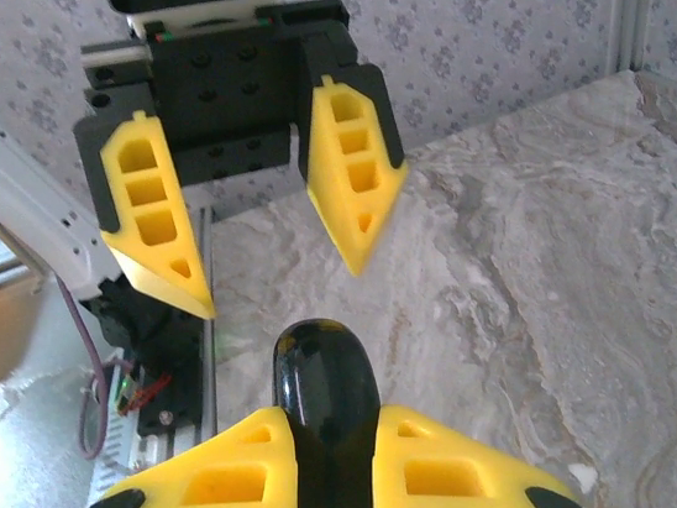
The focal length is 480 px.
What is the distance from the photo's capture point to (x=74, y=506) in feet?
1.516

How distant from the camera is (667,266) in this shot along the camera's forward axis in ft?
1.566

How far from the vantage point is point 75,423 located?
0.541 m

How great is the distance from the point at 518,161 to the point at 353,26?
0.987 ft

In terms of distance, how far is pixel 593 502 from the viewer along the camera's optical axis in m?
0.349

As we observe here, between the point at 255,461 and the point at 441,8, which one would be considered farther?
the point at 441,8

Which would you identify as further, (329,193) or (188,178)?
(188,178)

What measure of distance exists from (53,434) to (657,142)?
0.812 m

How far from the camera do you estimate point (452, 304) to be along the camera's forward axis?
517 millimetres

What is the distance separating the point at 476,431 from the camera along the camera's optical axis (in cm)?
41.0

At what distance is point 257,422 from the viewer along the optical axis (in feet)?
0.281

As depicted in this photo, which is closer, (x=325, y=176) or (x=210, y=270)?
(x=325, y=176)

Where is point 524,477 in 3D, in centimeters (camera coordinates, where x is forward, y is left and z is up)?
(6.6, -2.5, -3.1)

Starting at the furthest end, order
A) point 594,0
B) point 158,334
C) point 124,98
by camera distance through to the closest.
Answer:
point 594,0, point 158,334, point 124,98

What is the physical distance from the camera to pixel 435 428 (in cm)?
8.1

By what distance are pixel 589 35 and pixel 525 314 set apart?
547mm

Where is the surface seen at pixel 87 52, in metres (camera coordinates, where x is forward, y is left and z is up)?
(0.159, 0.085, 0.068)

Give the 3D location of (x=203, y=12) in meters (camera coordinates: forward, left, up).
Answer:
(0.163, 0.046, 0.082)

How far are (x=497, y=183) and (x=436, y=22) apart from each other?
0.264 metres

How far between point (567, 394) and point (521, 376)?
0.040 m

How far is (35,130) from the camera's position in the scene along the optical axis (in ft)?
2.223

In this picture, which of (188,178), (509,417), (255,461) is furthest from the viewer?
(509,417)

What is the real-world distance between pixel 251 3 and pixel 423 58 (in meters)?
0.629
